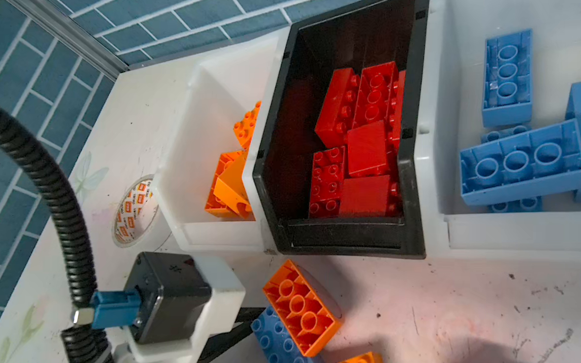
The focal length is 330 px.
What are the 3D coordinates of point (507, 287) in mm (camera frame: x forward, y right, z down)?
(198, 144, 65)

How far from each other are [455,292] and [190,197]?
0.850 feet

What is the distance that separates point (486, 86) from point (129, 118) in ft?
1.799

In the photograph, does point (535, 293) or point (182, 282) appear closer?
point (182, 282)

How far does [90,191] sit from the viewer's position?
1.903 feet

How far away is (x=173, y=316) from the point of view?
0.159m

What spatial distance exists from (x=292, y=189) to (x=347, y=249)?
0.071m

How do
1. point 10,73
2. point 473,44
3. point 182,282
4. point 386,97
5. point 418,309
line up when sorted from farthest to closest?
1. point 10,73
2. point 386,97
3. point 473,44
4. point 418,309
5. point 182,282

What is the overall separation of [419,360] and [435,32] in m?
0.206

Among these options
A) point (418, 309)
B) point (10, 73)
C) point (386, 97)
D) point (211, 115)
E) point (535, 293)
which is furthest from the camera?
point (10, 73)

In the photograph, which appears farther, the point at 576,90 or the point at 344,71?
the point at 344,71

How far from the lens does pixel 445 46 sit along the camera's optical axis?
228 mm

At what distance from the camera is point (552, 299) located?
18.2 centimetres

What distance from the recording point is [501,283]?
201mm

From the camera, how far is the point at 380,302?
0.241m

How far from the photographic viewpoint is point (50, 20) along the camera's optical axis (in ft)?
2.187

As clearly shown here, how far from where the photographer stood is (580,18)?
0.229 metres

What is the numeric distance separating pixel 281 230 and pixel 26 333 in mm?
466

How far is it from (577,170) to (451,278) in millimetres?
99

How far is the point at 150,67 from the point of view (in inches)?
25.29

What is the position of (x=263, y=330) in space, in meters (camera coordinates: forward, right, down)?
(0.260, -0.021, 0.112)

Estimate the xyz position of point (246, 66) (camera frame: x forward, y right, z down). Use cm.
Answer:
(35.8, -4.1, -10.3)

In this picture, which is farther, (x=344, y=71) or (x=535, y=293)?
(x=344, y=71)
